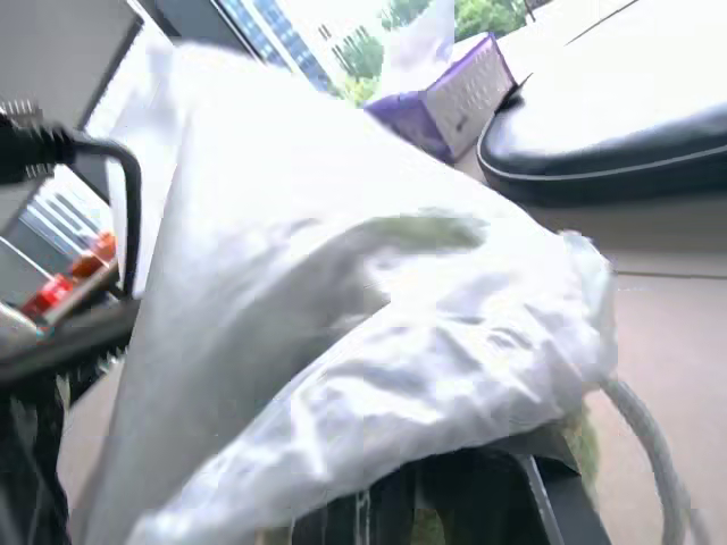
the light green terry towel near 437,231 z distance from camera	79 mm.
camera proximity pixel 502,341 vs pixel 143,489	Pixel 502,341.
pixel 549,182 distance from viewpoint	248 mm.
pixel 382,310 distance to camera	69 mm.
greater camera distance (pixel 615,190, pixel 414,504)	Pixel 615,190.
